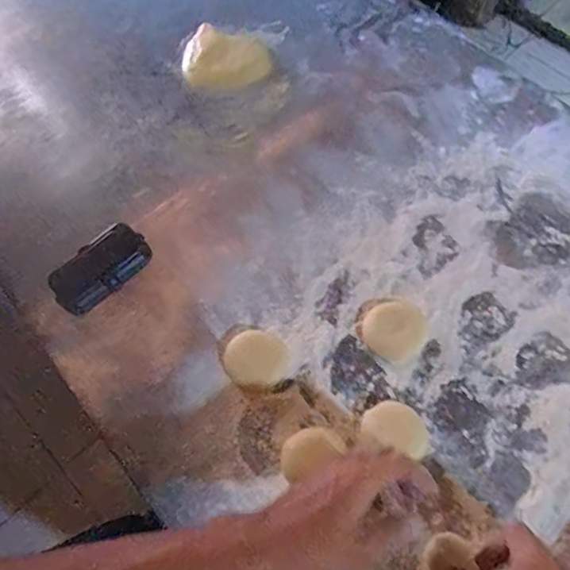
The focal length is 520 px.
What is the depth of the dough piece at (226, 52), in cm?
65.6
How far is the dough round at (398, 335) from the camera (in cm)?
50.5
